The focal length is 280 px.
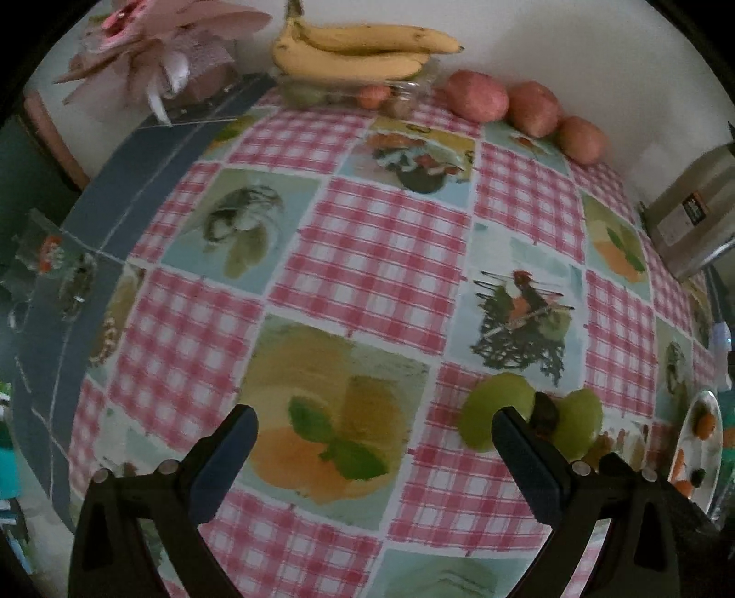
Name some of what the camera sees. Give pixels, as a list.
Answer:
- glass bowl (321, 92)
- pink bouquet (155, 55)

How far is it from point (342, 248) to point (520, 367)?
0.510ft

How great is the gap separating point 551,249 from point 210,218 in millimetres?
306

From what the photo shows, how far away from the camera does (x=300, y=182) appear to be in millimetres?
220

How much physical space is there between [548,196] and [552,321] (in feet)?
0.463

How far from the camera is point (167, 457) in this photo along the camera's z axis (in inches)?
5.83

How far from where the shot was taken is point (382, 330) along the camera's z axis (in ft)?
0.605

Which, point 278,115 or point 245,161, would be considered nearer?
point 245,161

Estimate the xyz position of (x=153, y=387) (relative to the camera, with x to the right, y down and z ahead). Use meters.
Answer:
(-0.166, 0.048, 0.163)

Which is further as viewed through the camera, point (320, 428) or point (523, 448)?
point (320, 428)

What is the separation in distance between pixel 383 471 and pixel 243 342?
0.408 ft

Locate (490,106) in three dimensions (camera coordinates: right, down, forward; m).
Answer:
(0.137, -0.252, 0.235)

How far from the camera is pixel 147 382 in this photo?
0.537 ft

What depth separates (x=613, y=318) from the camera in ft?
0.639

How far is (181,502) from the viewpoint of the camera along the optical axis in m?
0.051

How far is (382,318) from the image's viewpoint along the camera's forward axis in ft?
0.613

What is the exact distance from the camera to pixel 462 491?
0.504ft

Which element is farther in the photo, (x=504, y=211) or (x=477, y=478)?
(x=504, y=211)
